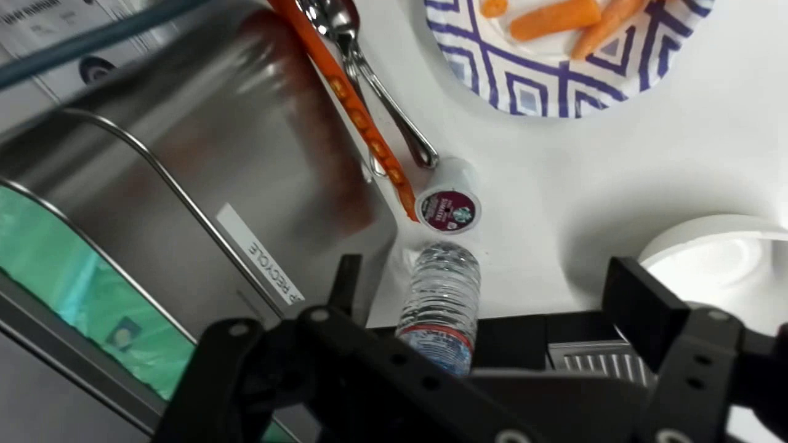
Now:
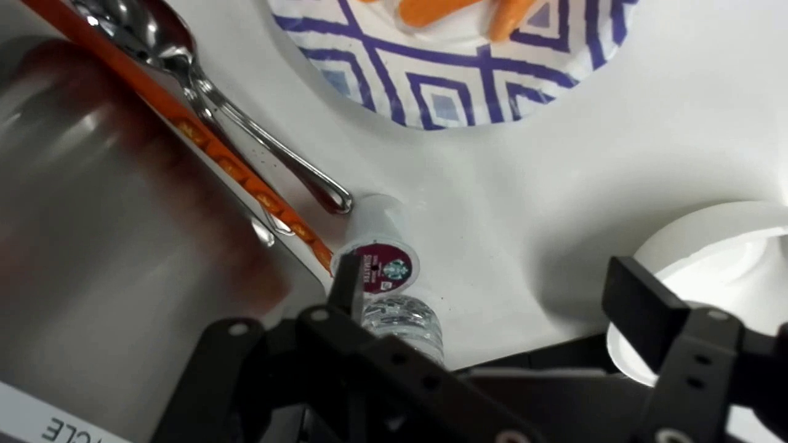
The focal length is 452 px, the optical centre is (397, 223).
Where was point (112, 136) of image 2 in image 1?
[282, 81]
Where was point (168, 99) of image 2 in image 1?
[330, 61]
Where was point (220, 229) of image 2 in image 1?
[340, 162]
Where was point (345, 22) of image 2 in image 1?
[471, 30]
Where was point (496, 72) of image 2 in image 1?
[570, 82]
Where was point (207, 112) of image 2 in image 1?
[353, 75]
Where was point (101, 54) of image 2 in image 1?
[294, 23]
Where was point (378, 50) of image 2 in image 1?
[489, 53]
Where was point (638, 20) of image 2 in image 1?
[677, 63]
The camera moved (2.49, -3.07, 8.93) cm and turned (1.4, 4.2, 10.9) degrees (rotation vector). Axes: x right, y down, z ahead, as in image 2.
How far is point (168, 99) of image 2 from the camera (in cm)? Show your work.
Match in image 1: (330, 61)
Lens distortion: small
With the camera's turn undone = (330, 61) rotated by (-1.4, -4.2, -10.9) degrees = (268, 90)
Shift in x = 268 - 168 = 100 px
Pixels from centre = 268 - 397 = -129 px
Depth = (focal length × move right - pixels from centre × move ahead) / shift = (452 × 2.49 - (-129) × 8.93) / 100 = (1125.48 - (-1151.97)) / 100 = 2277.45 / 100 = 22.8 cm
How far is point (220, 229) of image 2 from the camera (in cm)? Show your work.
Match in image 1: (340, 162)
Lens distortion: small
With the camera's turn undone = (340, 162) rotated by (-1.4, -4.2, -10.9) degrees = (297, 188)
Shift in x = 297 - 220 = 77 px
Pixels from centre = 297 - 397 = -100 px
Depth = (focal length × move right - pixels from centre × move ahead) / shift = (452 × 2.49 - (-100) × 8.93) / 77 = (1125.48 - (-893)) / 77 = 2018.48 / 77 = 26.2 cm
